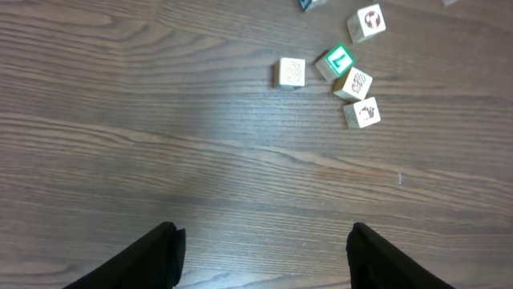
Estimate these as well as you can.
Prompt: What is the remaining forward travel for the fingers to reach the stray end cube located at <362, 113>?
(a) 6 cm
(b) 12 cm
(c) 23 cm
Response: (c)

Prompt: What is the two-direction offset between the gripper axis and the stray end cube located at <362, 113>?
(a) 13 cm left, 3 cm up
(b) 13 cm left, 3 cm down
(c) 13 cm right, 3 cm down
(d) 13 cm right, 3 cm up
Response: (c)

